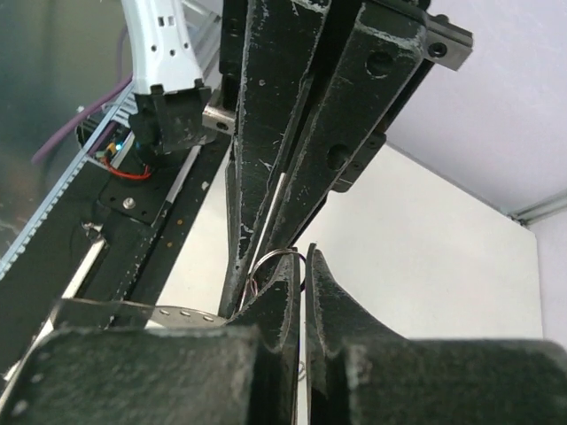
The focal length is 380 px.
Q1. Do you think point (109, 206) or point (291, 127) is closer to the camera?
A1. point (291, 127)

Q2. What distance separates point (337, 199) from the camera?
A2. 644 mm

Q3. between point (392, 266) and point (372, 320) which is further from camera
A3. point (392, 266)

Q4. distance camera point (104, 108)
A4. 533 mm

Q5. How far does the camera sit from point (116, 47)?
A5. 574 mm

